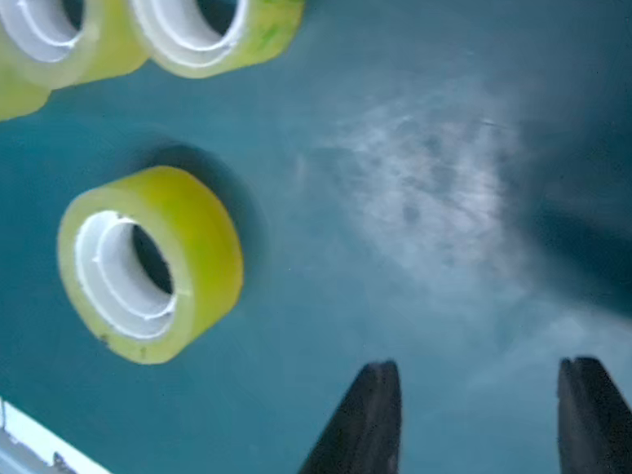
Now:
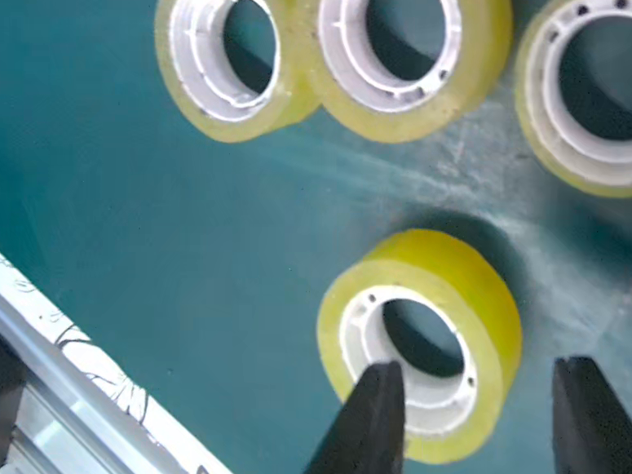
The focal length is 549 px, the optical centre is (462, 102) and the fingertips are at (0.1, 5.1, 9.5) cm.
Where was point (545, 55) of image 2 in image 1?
out of view
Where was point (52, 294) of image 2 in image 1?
out of view
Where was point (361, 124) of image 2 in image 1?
[42, 78]
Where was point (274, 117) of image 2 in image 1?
out of view
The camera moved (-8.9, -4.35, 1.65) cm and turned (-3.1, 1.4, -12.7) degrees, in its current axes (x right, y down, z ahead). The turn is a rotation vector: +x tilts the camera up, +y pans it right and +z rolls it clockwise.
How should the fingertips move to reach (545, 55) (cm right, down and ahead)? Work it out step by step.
Match in image 1: out of view, so can't triangulate
Depth by eye ≈ 11.4 cm
Right of the camera = (x - centre x) · depth / focal length = (545 - 462) · 11.4 / 549 = 1.7 cm
Down from the camera = (y - centre y) · depth / focal length = (55 - 102) · 11.4 / 549 = -1.0 cm
From the fingertips = (right, down, depth) - fingertips = (1.7, -1.0, 11.4) - (0.1, 5.1, 9.5) = (1.6, -6.1, 1.9) cm
Between the fingers? no
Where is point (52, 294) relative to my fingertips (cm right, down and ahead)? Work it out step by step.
Match in image 1: out of view, so can't triangulate
Depth by eye ≈ 20.3 cm
Right of the camera ≈ -15.2 cm
Down from the camera ≈ 6.7 cm
From the fingertips = (right, down, depth) - fingertips = (-15.2, 6.7, 20.3) - (0.1, 5.1, 9.5) = (-15.3, 1.6, 10.8) cm
Between the fingers? no
